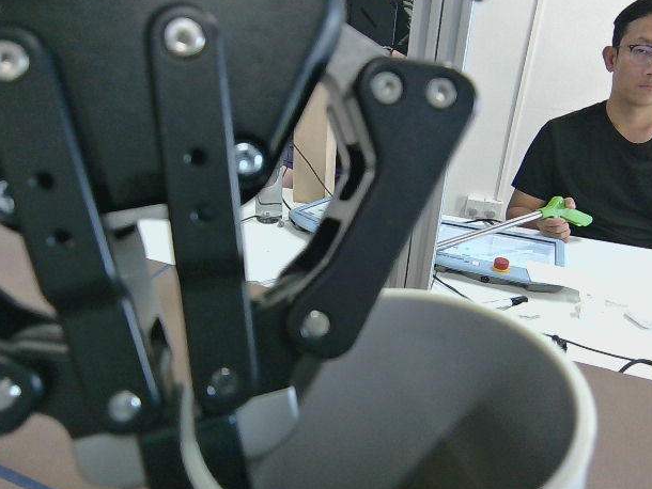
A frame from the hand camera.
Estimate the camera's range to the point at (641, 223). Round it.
Looks like 132 cm.
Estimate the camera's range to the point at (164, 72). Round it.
Looks like 10 cm.
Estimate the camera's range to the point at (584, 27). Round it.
Looks like 208 cm.
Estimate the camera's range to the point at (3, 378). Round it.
Looks like 11 cm.
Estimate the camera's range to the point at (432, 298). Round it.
Looks like 16 cm.
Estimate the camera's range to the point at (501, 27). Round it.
Looks like 217 cm.
